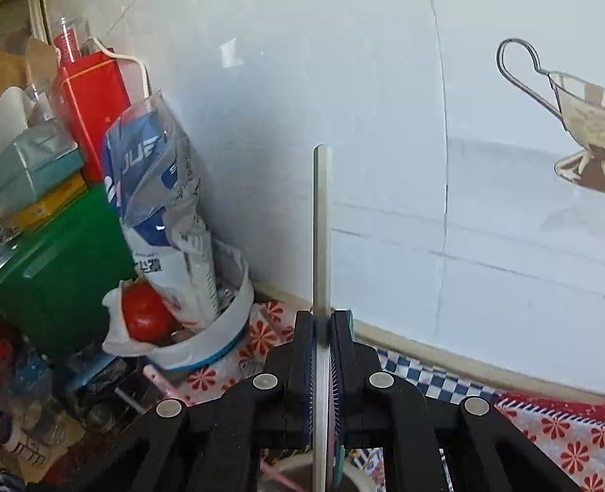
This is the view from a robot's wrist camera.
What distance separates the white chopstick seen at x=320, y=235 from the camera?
Maybe 12.9 cm.
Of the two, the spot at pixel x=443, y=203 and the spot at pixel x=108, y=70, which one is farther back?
The spot at pixel x=108, y=70 is the more distant one.
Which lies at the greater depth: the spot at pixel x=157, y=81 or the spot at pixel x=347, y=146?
The spot at pixel x=157, y=81 is more distant.
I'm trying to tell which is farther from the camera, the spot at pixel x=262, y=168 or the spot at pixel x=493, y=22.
The spot at pixel x=262, y=168, I'd say.
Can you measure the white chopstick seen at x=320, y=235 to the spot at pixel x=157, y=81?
Around 31.8 cm, point to point.
